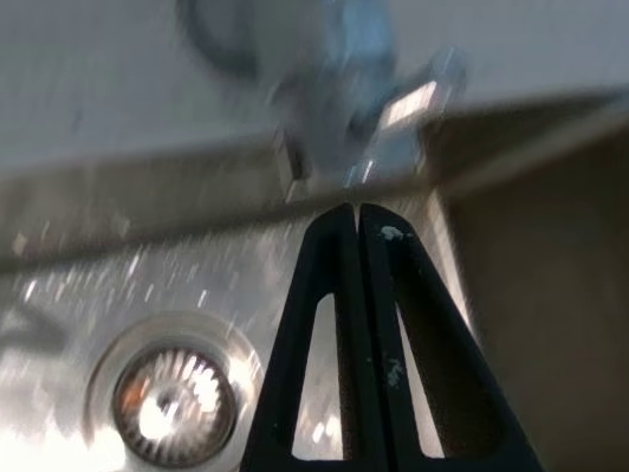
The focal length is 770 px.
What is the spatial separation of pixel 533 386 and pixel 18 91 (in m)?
0.38

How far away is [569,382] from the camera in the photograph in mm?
499

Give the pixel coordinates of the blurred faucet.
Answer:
[343, 44]

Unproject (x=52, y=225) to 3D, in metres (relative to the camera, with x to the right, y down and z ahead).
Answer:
(-0.140, -0.006, 0.410)

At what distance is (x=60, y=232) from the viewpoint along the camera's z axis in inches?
16.84

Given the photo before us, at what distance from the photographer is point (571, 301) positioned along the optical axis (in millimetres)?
488

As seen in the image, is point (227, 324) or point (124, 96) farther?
point (227, 324)

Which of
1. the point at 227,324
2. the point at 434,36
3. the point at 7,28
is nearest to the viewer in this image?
the point at 7,28

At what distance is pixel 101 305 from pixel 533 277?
0.928 ft

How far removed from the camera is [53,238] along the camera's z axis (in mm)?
433

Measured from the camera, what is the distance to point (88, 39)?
30.6 cm

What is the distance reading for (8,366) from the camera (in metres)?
0.47

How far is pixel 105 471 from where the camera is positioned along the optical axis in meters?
0.48

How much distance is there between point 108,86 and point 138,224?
162mm

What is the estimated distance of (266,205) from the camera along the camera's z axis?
19.59 inches

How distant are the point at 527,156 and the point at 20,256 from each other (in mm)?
320

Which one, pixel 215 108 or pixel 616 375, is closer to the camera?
pixel 215 108

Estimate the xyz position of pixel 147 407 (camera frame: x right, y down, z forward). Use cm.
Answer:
(-10.7, 11.1, 49.1)
